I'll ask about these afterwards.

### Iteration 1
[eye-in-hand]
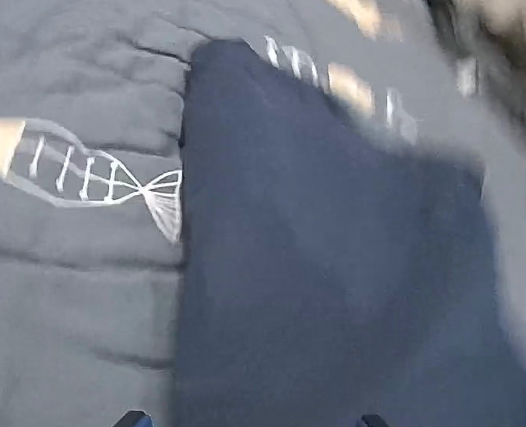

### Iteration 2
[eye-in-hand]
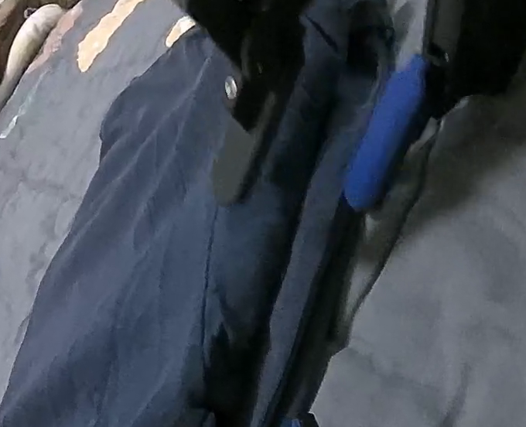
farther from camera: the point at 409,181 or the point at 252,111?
the point at 409,181

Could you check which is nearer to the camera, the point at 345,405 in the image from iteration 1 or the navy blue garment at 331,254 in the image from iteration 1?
the point at 345,405 in the image from iteration 1

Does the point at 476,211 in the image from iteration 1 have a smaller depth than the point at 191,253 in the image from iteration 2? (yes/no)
no

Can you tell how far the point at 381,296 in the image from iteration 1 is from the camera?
roughly 30.7cm

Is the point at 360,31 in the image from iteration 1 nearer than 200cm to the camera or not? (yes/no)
yes

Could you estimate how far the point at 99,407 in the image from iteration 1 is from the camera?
roughly 19.9cm

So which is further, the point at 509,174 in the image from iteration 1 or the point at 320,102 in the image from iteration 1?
the point at 509,174 in the image from iteration 1

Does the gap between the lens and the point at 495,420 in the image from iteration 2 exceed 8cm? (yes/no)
yes

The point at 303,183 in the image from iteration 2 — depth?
roughly 21.7cm

